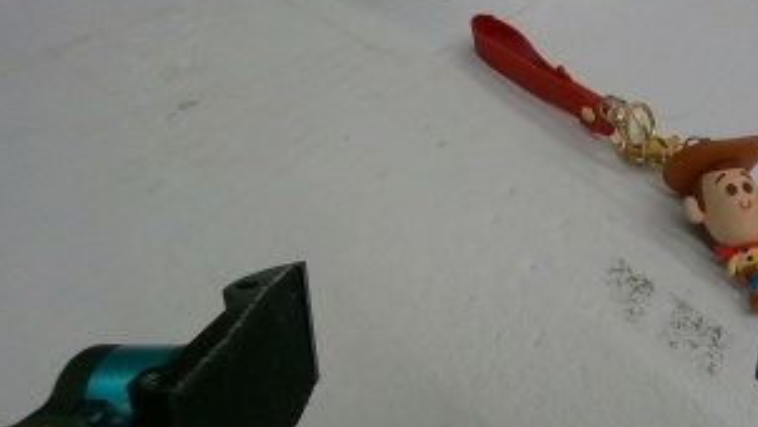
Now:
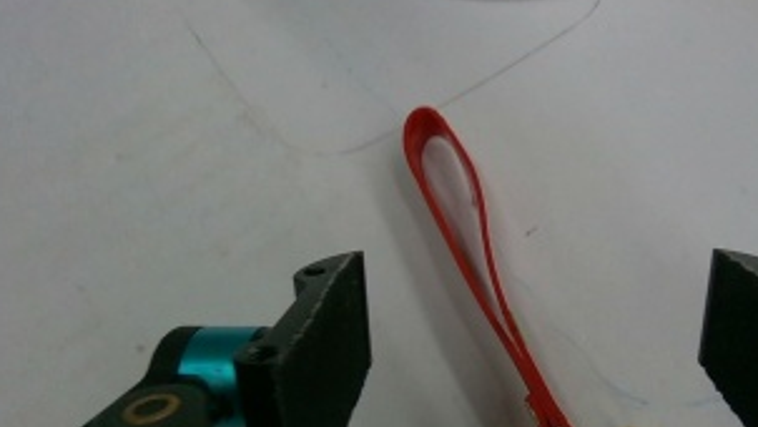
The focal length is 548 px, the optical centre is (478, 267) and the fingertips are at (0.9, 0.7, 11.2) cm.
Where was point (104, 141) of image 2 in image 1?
[289, 65]
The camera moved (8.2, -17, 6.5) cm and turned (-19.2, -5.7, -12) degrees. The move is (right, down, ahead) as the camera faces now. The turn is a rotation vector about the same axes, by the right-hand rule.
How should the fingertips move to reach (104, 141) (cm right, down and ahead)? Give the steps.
In image 1: (289, 65)
Lens distortion: small
With the camera's turn undone = (289, 65) rotated by (19.2, 5.7, 12) degrees = (389, -212)
Parallax in y = -212 - 141 = -353 px
Pixels from centre = -212 - 267 = -479 px
Depth = (focal length * move down - pixels from centre * move ahead) / parallax = (548 * (-17) - (-479) * 6.5) / (-353) = (-9316 - (-3113.5)) / (-353) = -6202.5 / (-353) = 17.6 cm
Right of the camera ~ -12.2 cm
Down from the camera ~ -4.1 cm
Offset = (right, down, depth) - fingertips = (-12.2, -4.1, 17.6) - (0.9, 0.7, 11.2) = (-13.1, -4.8, 6.4) cm
Is that point where the fingertips would close? no
